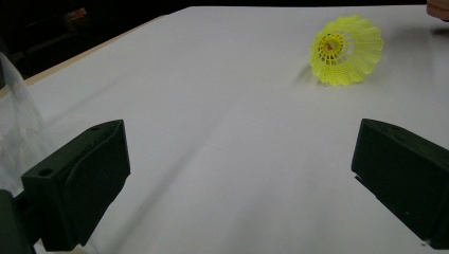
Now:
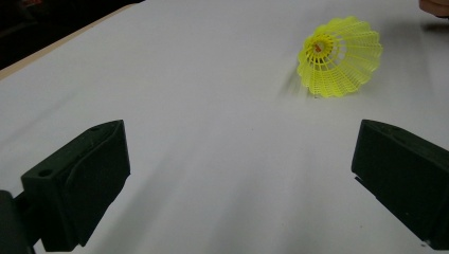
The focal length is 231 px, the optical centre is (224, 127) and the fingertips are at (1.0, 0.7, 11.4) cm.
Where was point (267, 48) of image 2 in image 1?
[284, 47]
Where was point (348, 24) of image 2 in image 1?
[354, 22]
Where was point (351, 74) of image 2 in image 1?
[357, 67]
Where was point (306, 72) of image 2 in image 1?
[317, 65]
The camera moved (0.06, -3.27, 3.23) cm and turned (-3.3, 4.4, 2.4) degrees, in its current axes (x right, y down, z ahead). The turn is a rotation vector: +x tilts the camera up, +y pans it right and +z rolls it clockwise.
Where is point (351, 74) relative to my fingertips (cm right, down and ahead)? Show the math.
Same point in image 1: (357, 67)
Lens distortion: small
Without the rotation = (357, 67) rotated by (3.3, -4.4, -2.4) degrees = (334, 50)
Disparity in y = 50 - 74 = -24 px
Pixels from centre = 50 - 127 = -77 px
Depth = (focal length * move down - pixels from centre * move ahead) / disparity = (231 * (-3.27) - (-77) * 3.23) / (-24) = (-755.37 - (-248.71)) / (-24) = -506.66 / (-24) = 21.1 cm
Right of the camera = (x - centre x) * depth / focal length = (351 - 224) * 21.1 / 231 = 11.6 cm
Down from the camera = (y - centre y) * depth / focal length = (74 - 127) * 21.1 / 231 = -4.8 cm
From the fingertips = (right, down, depth) - fingertips = (11.6, -4.8, 21.1) - (1.0, 0.7, 11.4) = (10.6, -5.5, 9.7) cm
Between the fingers? no
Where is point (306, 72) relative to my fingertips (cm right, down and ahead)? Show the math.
Same point in image 1: (317, 65)
Lens distortion: small
Without the rotation = (317, 65) rotated by (3.3, -4.4, -2.4) degrees = (295, 49)
Disparity in y = 49 - 72 = -23 px
Pixels from centre = 49 - 127 = -78 px
Depth = (focal length * move down - pixels from centre * move ahead) / disparity = (231 * (-3.27) - (-78) * 3.23) / (-23) = (-755.37 - (-251.94)) / (-23) = -503.43 / (-23) = 21.9 cm
Right of the camera = (x - centre x) * depth / focal length = (306 - 224) * 21.9 / 231 = 7.8 cm
Down from the camera = (y - centre y) * depth / focal length = (72 - 127) * 21.9 / 231 = -5.2 cm
From the fingertips = (right, down, depth) - fingertips = (7.8, -5.2, 21.9) - (1.0, 0.7, 11.4) = (6.8, -5.9, 10.5) cm
Between the fingers? no
